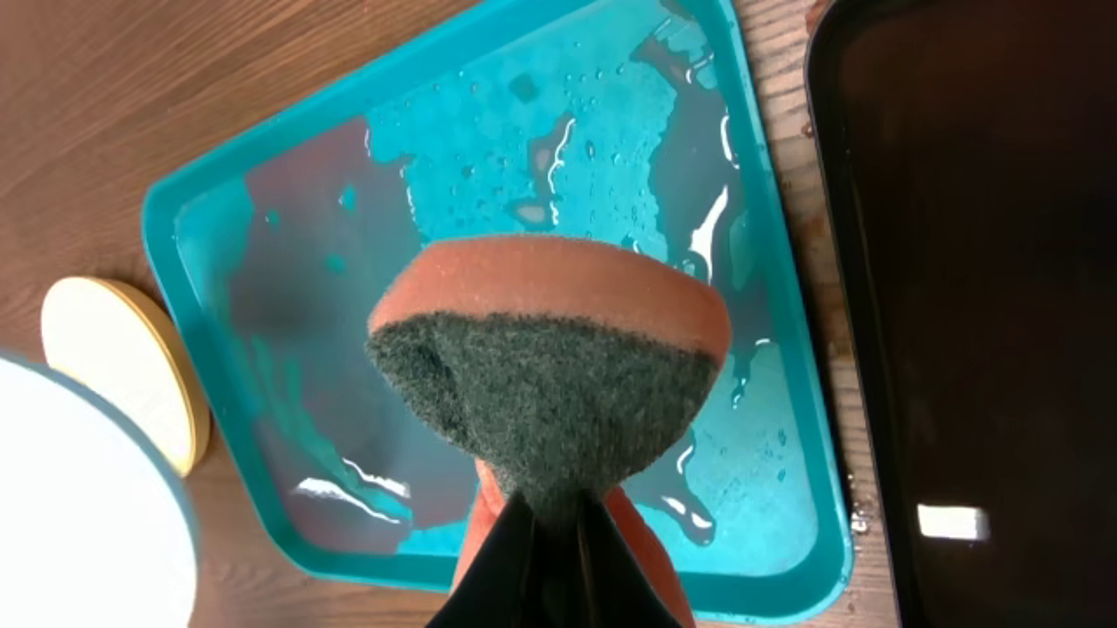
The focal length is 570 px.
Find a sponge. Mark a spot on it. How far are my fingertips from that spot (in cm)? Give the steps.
Where the fingertips would meet: at (552, 519), depth ~ 9.5 cm
Sponge: at (548, 341), depth ~ 8.2 cm
Ahead = object depth - fingertip depth = 8.2 - 9.5 = -1.3 cm
Right of the fingertips ~ 0.0 cm
Down from the fingertips ~ -3.1 cm
Distance = sqrt(ahead**2 + right**2 + down**2) = sqrt((-1.3)**2 + 0.0**2 + (-3.1)**2) = 3.4 cm
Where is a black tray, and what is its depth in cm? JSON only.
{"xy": [964, 86], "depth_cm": 18.5}
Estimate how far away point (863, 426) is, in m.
0.232
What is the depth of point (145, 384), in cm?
46.5
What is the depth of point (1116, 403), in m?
0.192
